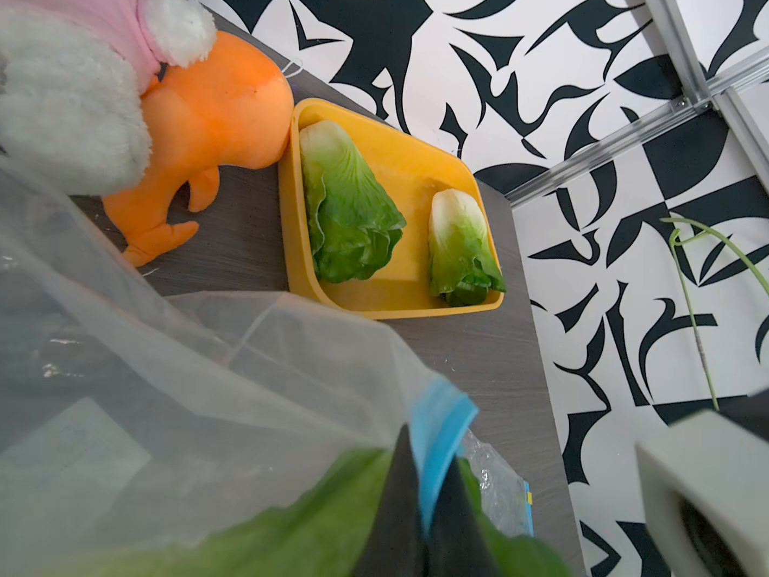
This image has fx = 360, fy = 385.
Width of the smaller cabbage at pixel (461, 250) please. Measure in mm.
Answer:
96 mm
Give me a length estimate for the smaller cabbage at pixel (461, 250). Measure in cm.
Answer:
16.9 cm
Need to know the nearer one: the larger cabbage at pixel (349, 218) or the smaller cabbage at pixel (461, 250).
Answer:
the larger cabbage
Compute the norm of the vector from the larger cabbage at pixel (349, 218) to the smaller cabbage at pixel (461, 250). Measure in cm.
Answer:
20.7 cm
